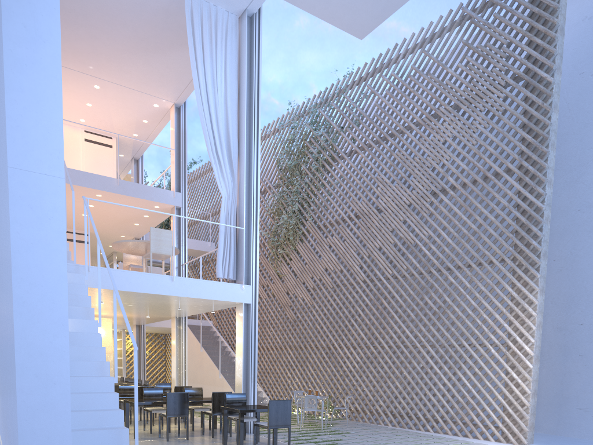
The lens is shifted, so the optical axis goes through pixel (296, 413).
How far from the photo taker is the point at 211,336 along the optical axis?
8.00m

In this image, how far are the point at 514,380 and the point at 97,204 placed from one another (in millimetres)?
5183

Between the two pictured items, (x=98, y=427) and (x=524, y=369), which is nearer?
(x=98, y=427)

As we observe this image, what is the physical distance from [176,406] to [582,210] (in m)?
4.37

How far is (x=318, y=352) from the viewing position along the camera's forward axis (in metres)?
6.30

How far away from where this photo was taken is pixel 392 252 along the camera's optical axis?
5272mm

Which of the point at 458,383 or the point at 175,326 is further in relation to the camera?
the point at 175,326

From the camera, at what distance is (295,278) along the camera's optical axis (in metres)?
6.58

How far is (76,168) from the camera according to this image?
20.9 ft

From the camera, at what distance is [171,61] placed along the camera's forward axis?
4.89 meters

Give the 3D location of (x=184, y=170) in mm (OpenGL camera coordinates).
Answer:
(-1375, 2987, -5846)

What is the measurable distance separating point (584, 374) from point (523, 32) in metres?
3.10

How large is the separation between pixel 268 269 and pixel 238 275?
2723 mm

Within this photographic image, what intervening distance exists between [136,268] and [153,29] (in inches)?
85.0

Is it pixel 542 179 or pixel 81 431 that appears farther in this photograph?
pixel 542 179

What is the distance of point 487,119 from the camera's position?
4.37 metres

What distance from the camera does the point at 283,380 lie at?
6.89 metres

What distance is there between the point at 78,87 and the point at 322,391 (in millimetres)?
4521

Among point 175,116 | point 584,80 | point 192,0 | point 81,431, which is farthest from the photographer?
point 175,116

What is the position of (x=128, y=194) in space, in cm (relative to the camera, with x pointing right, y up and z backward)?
(-194, 253, -549)

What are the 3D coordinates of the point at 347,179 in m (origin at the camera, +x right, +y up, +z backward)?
(0.61, 2.83, -5.74)

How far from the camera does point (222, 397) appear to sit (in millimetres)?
4263

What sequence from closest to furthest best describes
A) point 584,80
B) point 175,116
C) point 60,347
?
1. point 60,347
2. point 584,80
3. point 175,116
